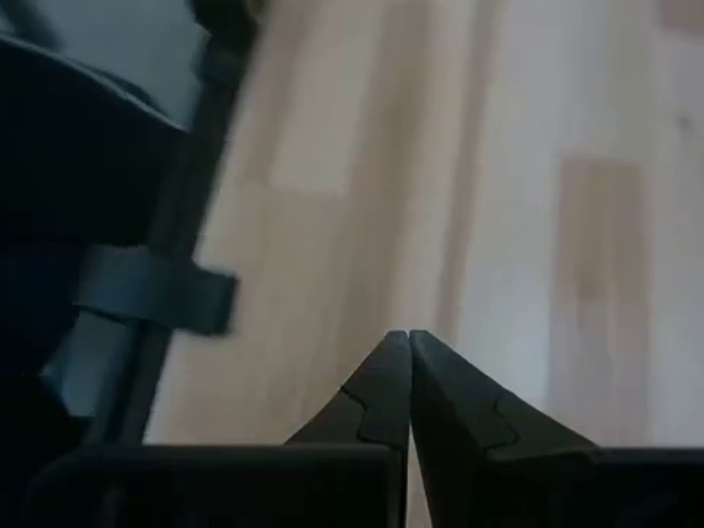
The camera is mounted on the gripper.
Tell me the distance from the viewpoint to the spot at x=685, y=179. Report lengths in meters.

0.201 meters

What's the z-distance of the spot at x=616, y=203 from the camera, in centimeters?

19.8 centimeters

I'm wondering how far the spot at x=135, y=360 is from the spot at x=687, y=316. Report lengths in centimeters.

21.3 centimeters

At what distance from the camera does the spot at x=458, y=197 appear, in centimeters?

19.9 centimeters

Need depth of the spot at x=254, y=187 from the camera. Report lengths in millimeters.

202 millimeters

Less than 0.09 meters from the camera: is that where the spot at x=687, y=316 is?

nope

